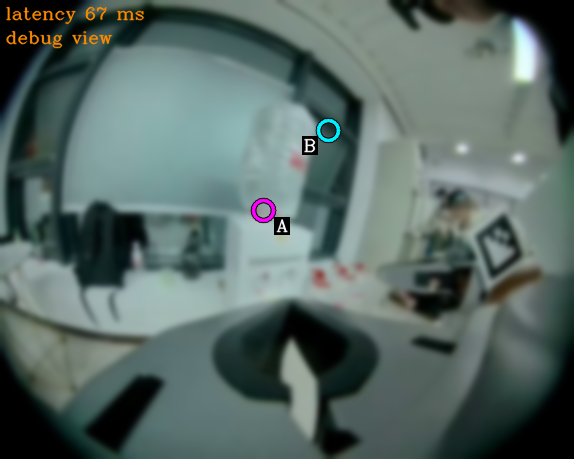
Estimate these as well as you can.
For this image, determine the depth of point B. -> 50.0 inches
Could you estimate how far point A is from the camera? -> 18.5 inches
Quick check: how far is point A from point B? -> 55.5 inches
